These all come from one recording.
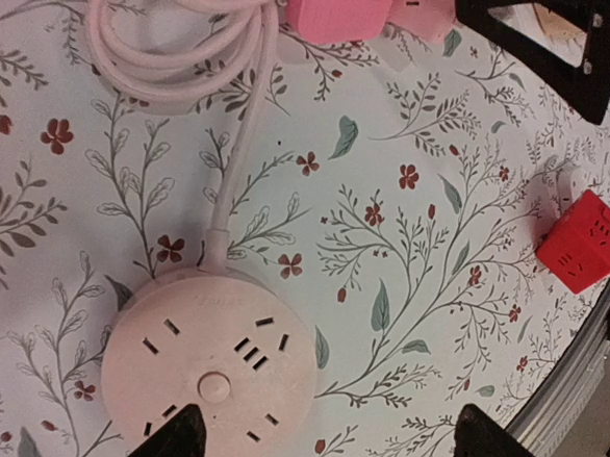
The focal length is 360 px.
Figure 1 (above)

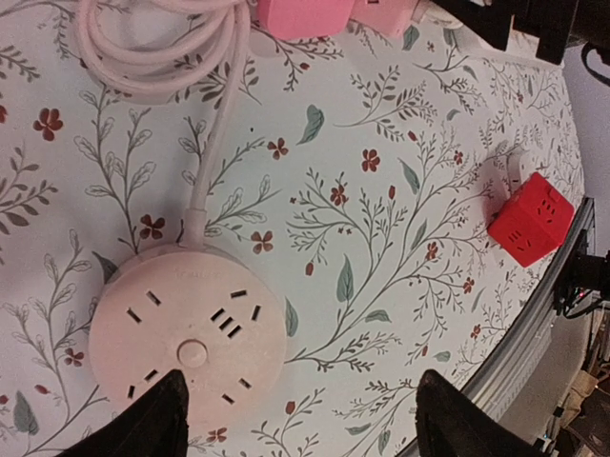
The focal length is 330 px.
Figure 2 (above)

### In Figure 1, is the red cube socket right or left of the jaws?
Right

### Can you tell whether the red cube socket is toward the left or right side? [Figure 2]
Right

